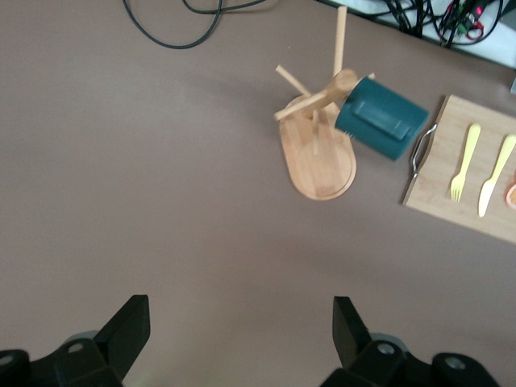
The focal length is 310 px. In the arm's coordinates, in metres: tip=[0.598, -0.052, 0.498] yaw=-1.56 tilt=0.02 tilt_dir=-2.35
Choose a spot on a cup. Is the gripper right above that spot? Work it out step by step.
Cup: pixel (380, 118)
Spot straight below the gripper: (252, 201)
Error right in the image ≈ 0.157 m
Error up in the image ≈ 0.130 m
Image right, in the arm's axes = (cos(yaw), sin(yaw)) = (cos(-1.56), sin(-1.56)) = (0.011, -1.000)
Image up, in the arm's axes = (-sin(yaw), cos(yaw)) = (1.000, 0.011)
Move = error right · image right + error up · image up = 0.157 · (0.011, -1.000) + 0.130 · (1.000, 0.011) = (0.132, -0.156) m
Goal = tip + move = (0.598, -0.052) + (0.132, -0.156) = (0.730, -0.208) m
Distance to move = √(0.132² + (-0.156)²) = 0.204 m
Lined up (within 0.02 m)? 0.204 ≥ 0.02, so no
